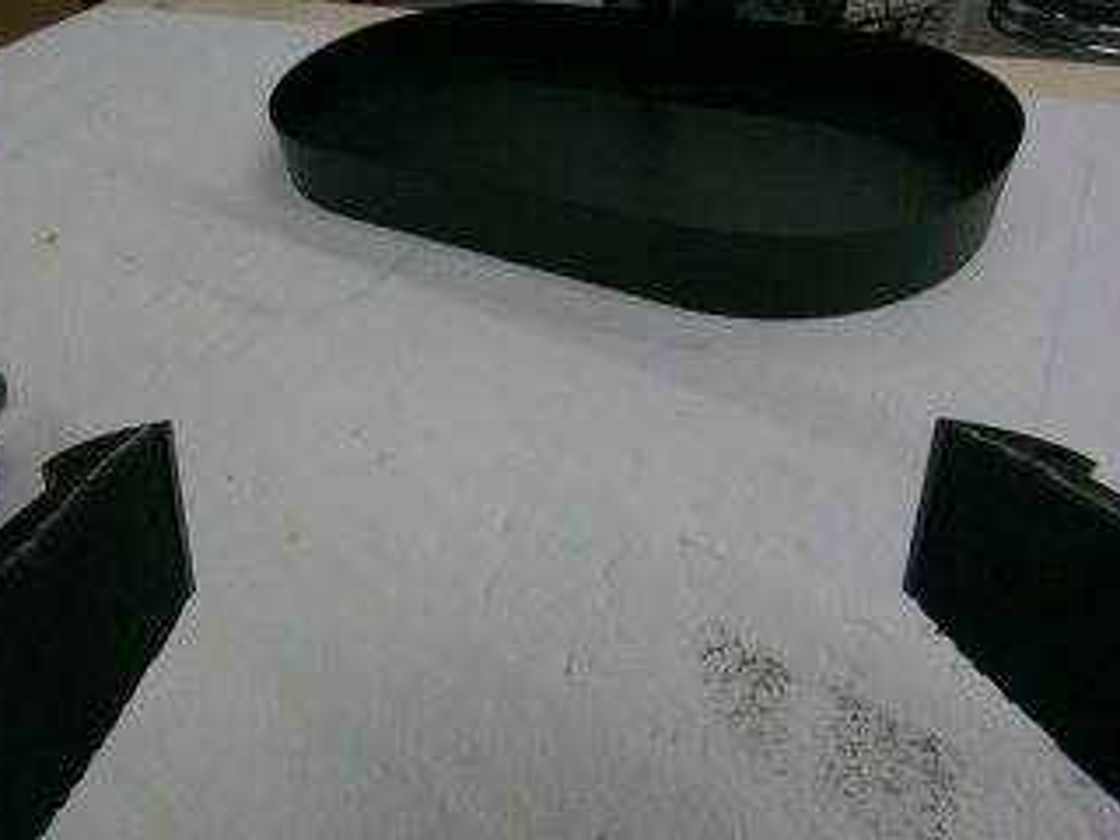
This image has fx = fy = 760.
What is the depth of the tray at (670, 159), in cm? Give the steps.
Physical size ≈ 28.5 cm
Opposite edges: (279, 129), (1001, 190)
Size in the image = √((1001 − 279)² + (190 − 129)²) = 725 px
Distance from the camera = focal length × physical size ÷ size in the image = 760 × 28.5 ÷ 725 = 29.9 cm
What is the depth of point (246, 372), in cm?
25.0
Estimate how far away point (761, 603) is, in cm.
16.7
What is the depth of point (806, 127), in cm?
30.8
